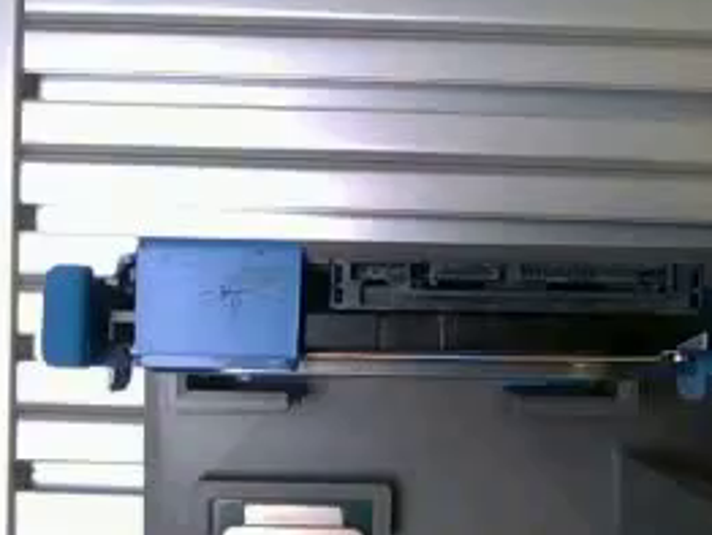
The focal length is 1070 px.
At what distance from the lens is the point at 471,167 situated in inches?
13.07

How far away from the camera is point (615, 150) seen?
0.330 metres

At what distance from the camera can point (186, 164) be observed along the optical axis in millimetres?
334

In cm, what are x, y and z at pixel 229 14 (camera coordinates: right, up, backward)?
(-3.9, 7.7, -33.7)

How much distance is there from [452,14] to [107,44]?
10.6cm

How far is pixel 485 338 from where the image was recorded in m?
0.172

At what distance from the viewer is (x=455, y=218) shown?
13.03 inches

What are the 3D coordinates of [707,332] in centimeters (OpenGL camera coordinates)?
(5.7, -1.1, -17.1)

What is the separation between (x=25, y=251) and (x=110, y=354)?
0.542 feet

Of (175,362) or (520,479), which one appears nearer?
(175,362)

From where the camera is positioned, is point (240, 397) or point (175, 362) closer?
point (175, 362)

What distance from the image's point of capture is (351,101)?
0.334m

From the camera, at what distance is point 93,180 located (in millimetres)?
335

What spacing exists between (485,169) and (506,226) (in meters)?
0.019

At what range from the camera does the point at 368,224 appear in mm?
331

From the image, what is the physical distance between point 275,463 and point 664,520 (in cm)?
11.7

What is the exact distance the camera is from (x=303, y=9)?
335mm

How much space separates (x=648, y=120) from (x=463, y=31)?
0.063 metres

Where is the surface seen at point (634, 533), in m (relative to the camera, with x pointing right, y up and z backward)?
(0.078, -0.074, -0.292)

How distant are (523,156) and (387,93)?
0.046m

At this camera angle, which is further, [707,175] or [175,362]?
[707,175]
